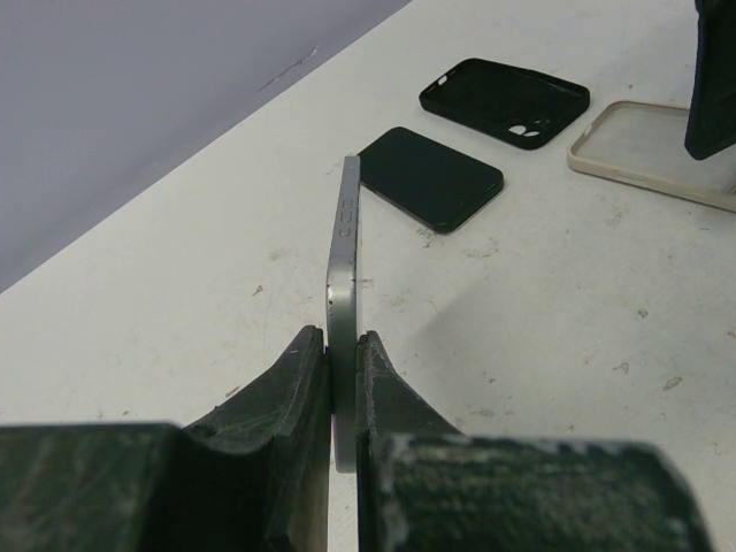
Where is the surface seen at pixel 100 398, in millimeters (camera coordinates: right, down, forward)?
(-220, 101, 403)

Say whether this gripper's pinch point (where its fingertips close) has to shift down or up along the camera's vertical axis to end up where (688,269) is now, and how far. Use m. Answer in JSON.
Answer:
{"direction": "up", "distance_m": 0.022}

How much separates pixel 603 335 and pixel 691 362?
45 millimetres

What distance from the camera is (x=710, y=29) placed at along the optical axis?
226 mm

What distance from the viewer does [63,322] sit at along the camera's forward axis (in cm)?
49.3

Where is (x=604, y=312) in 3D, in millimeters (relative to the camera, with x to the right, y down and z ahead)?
(140, 21, 294)

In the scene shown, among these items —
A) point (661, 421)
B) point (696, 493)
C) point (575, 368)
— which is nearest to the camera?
point (696, 493)

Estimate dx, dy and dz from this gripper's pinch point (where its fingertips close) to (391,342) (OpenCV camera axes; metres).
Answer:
(0.023, 0.026, 0.187)

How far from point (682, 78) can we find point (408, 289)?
0.274m

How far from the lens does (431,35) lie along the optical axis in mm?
583

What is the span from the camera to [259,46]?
0.627 m

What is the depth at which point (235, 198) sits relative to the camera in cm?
51.7

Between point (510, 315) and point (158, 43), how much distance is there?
1.655 ft

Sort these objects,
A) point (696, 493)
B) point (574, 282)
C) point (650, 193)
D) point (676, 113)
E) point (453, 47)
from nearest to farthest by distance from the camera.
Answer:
1. point (696, 493)
2. point (574, 282)
3. point (650, 193)
4. point (676, 113)
5. point (453, 47)

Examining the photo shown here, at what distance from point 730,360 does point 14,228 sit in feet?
2.306

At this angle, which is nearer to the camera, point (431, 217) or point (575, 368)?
point (575, 368)

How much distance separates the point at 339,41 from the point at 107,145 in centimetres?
32.7

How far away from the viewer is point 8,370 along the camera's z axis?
0.475 meters

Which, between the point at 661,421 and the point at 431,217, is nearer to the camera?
the point at 661,421

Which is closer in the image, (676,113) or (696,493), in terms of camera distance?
(696,493)

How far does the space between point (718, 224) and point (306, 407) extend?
0.315 meters

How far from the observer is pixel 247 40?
2.018ft

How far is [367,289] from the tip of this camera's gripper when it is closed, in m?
0.225

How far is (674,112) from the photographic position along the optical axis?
1.219ft

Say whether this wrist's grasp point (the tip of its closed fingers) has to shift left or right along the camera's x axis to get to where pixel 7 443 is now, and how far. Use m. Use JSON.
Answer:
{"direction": "left", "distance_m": 0.017}

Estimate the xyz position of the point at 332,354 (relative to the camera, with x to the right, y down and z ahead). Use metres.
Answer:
(-0.009, 0.019, 0.122)

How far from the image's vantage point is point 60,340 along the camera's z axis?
474 millimetres
